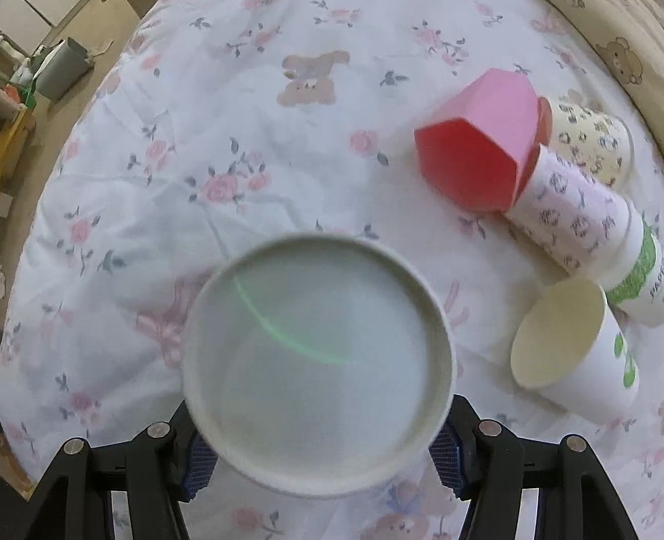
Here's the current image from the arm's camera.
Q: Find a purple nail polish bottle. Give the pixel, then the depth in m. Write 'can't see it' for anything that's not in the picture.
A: can't see it
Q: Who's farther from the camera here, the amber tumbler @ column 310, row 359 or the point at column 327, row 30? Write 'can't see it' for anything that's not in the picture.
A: can't see it
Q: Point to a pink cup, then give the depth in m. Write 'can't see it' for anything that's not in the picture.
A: column 478, row 147, 0.140 metres
